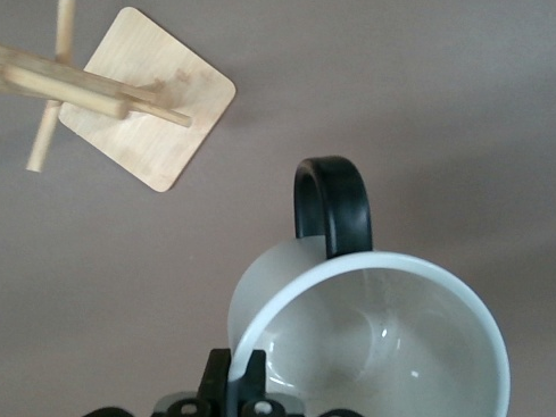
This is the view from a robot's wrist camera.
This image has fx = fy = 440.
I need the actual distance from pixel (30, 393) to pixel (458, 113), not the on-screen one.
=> Roughly 68.0 centimeters.
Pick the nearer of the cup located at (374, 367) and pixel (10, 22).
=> The cup located at (374, 367).
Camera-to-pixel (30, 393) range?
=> Roughly 59.5 centimeters.
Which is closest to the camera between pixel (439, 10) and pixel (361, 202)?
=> Pixel (361, 202).
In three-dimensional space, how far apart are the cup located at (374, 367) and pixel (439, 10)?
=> Roughly 45.3 centimeters.
